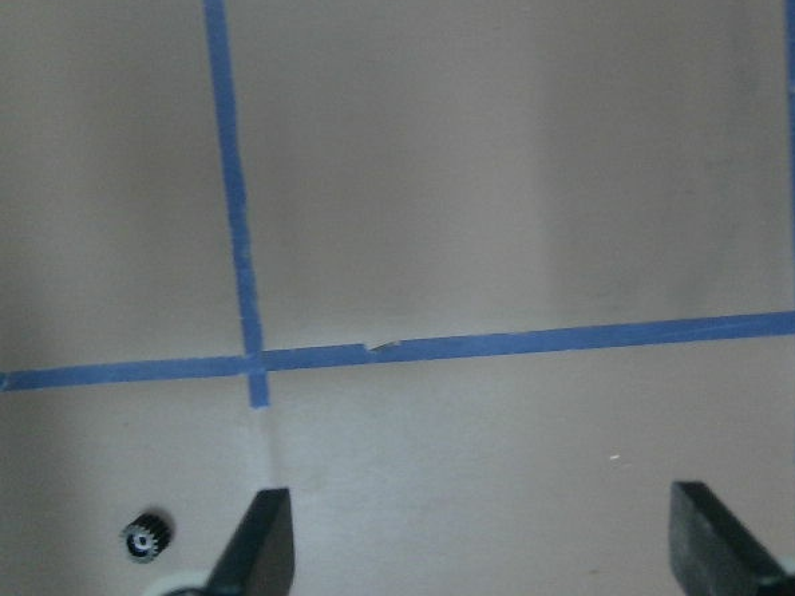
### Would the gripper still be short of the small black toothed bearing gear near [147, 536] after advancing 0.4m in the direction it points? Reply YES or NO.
NO

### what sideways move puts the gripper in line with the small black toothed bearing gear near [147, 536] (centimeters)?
My estimate is 16.3cm to the left.

